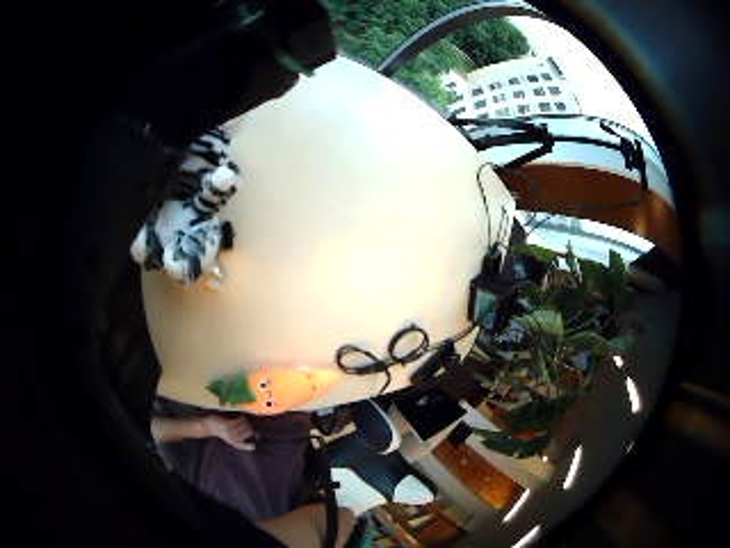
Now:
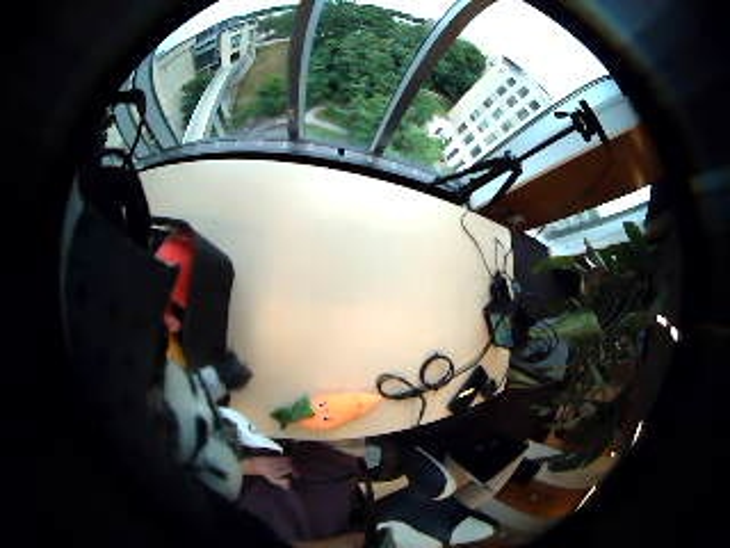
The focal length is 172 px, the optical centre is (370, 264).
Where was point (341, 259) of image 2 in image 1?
[306, 175]
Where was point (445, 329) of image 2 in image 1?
[428, 299]
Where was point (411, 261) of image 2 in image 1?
[411, 202]
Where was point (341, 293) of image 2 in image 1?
[298, 230]
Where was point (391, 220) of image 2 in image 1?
[396, 136]
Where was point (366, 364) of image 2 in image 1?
[325, 333]
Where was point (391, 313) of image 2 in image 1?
[368, 270]
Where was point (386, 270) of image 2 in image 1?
[374, 206]
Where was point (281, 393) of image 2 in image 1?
[216, 364]
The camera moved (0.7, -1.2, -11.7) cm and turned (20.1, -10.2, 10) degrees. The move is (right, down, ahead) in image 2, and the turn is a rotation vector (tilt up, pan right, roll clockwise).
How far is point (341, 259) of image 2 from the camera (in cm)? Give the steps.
Match in image 1: (306, 175)
Lens distortion: too large to triangulate
Depth ≈ 32.7 cm
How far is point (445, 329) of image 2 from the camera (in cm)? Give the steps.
Match in image 1: (428, 299)
Lens distortion: too large to triangulate
Depth ≈ 37.4 cm
